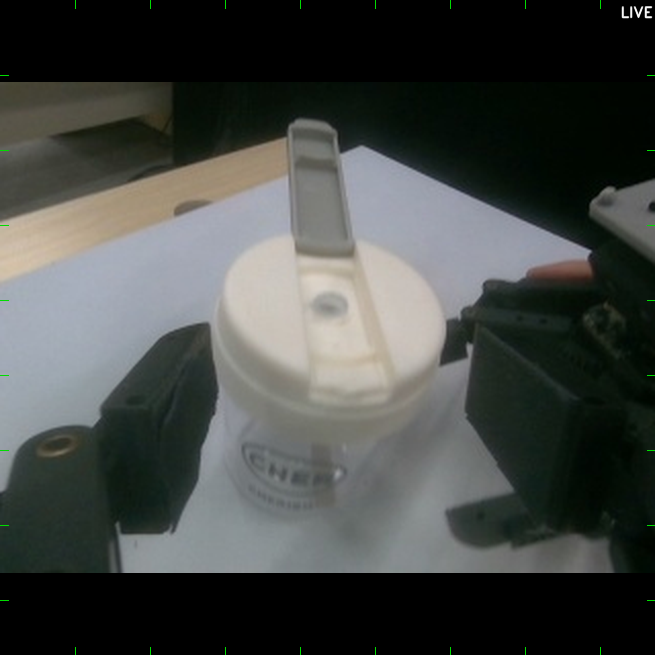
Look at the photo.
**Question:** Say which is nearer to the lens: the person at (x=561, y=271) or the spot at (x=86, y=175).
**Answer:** the person at (x=561, y=271)

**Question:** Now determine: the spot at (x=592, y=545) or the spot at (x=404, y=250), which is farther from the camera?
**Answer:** the spot at (x=404, y=250)

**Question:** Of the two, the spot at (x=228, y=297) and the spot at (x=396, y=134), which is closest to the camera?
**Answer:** the spot at (x=228, y=297)

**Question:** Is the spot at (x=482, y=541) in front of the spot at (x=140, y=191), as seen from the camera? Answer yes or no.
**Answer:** yes

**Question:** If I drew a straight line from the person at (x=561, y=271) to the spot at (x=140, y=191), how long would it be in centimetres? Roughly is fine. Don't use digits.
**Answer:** thirty-nine centimetres

